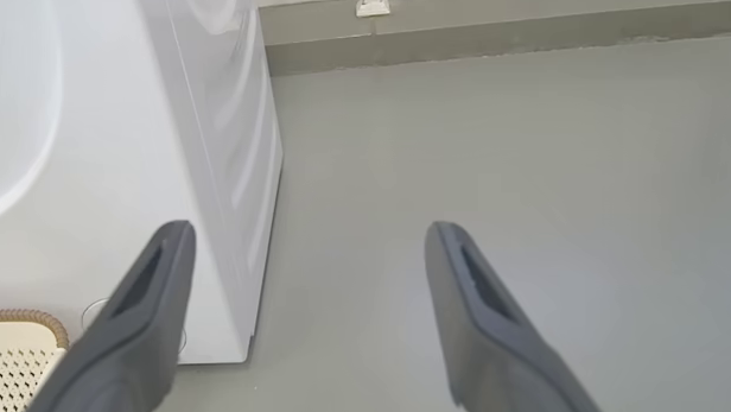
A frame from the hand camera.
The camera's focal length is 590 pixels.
Say which is nearer to the lens: the spot at pixel (415,293) or the spot at pixel (633,54). Answer: The spot at pixel (415,293) is in front.
What is the direct line distance between the spot at pixel (358,319) and the spot at pixel (379,140)? Answer: ~0.345 m
How far away does the spot at pixel (358,319) sit from the point where this was shot? Answer: 0.648 m.
Identify the one closer to the camera: the spot at pixel (379,140) or the spot at pixel (267,236). Answer: Should be the spot at pixel (267,236).
